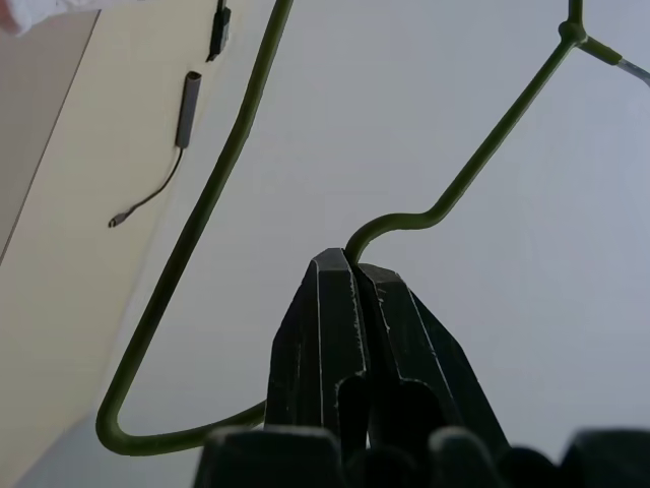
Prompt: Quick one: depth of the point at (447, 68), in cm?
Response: About 66.1 centimetres

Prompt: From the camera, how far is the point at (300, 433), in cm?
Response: About 4.8 centimetres

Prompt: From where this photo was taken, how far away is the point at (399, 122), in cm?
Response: About 67.9 centimetres

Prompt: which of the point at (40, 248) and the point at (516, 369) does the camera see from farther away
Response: The point at (516, 369)

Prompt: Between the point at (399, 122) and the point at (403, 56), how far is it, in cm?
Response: About 11.3 centimetres

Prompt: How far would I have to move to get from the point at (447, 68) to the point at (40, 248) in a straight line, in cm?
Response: About 62.8 centimetres

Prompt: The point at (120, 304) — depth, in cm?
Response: About 61.6 centimetres

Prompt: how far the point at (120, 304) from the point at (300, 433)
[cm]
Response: About 65.0 centimetres

